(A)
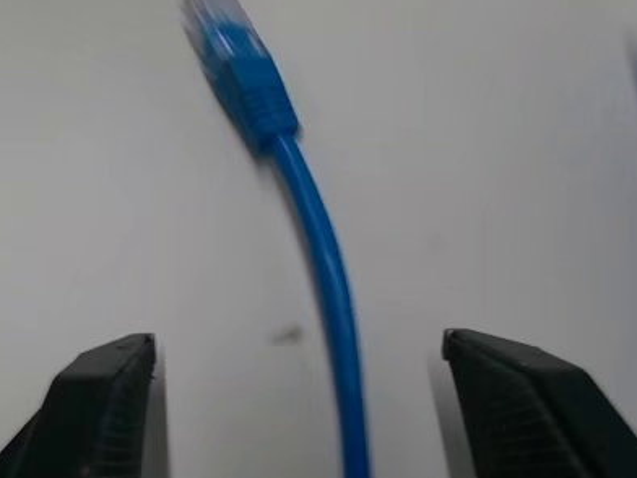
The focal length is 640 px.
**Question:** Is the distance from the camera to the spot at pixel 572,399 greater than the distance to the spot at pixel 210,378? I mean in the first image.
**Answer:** No

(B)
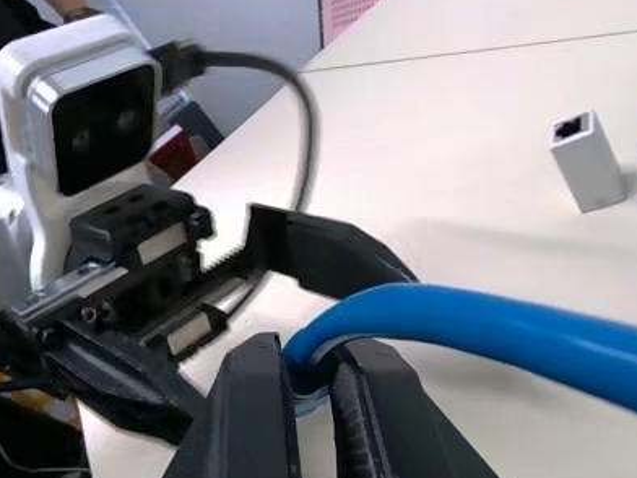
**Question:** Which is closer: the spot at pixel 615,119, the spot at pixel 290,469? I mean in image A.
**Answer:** The spot at pixel 290,469

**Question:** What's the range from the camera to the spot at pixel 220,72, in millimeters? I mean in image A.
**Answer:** 141 mm

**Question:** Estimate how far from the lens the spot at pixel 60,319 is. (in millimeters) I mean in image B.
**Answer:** 180 mm

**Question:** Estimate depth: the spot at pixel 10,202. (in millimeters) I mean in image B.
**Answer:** 244 mm

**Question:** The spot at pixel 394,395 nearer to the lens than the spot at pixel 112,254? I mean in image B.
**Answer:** Yes

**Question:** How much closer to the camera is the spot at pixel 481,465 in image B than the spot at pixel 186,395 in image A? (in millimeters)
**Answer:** 42 mm

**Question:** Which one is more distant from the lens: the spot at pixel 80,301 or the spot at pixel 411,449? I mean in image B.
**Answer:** The spot at pixel 80,301

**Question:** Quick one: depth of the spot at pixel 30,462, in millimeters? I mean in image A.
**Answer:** 63 mm

